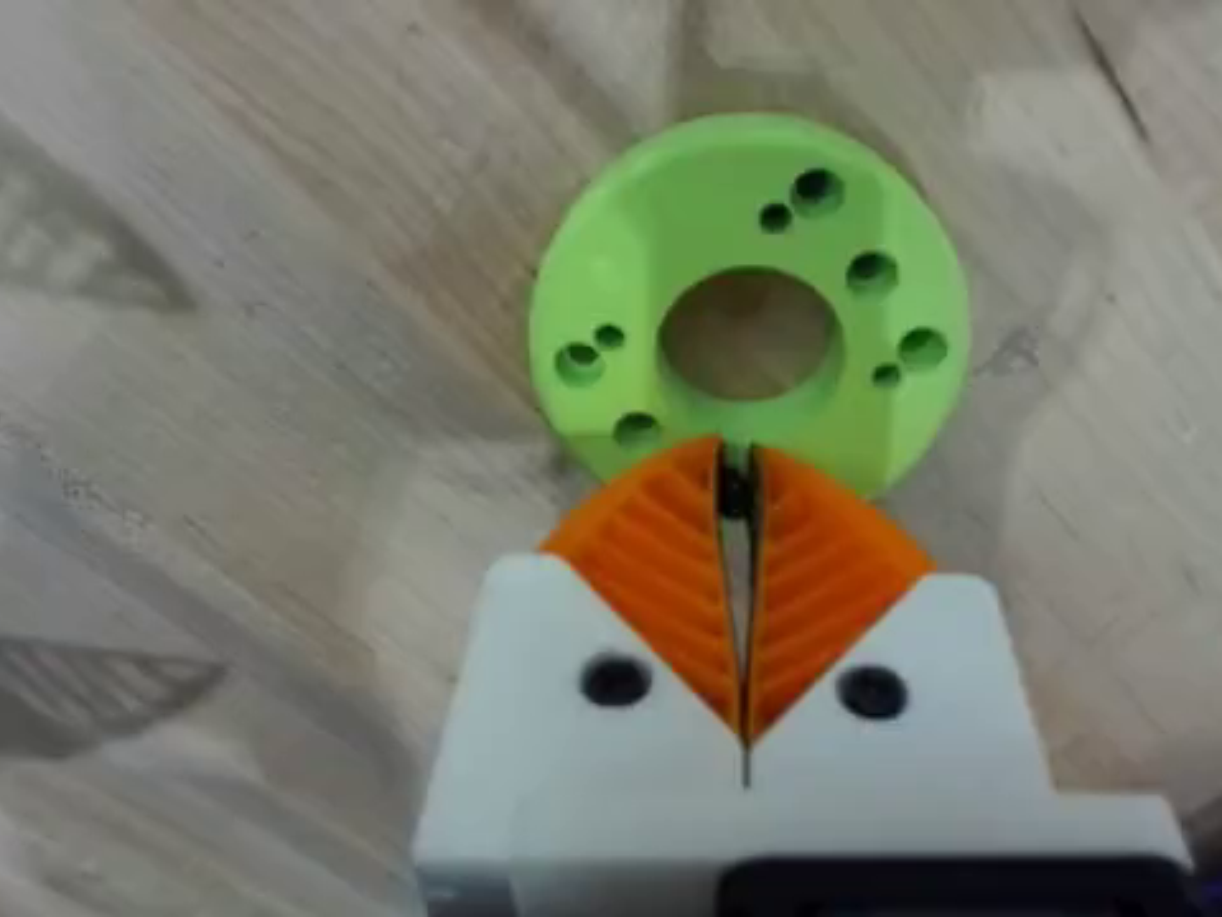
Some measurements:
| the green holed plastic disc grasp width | 8.4 centimetres |
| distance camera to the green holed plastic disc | 17.0 centimetres |
